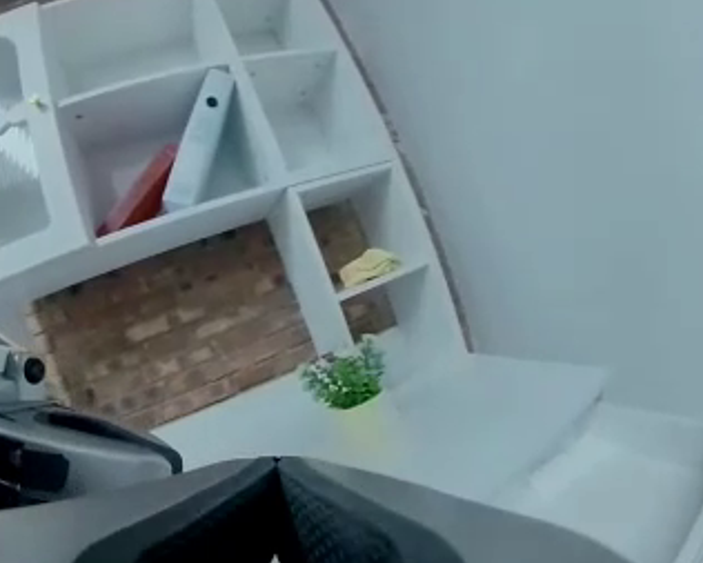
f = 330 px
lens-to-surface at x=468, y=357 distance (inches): 31.1
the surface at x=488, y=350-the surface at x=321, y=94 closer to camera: surface at x=321, y=94
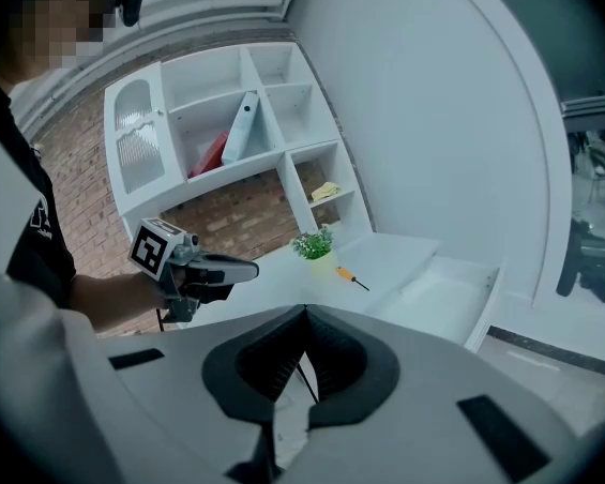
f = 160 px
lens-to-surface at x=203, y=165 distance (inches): 21.5
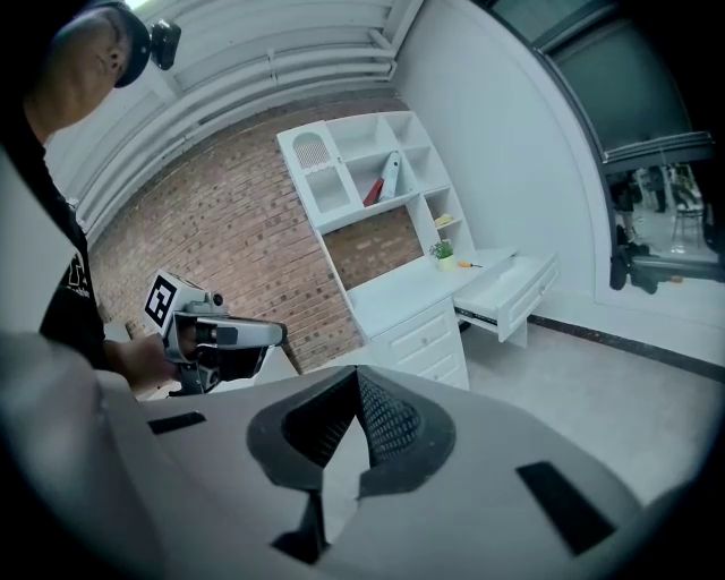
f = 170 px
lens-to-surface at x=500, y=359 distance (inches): 38.2
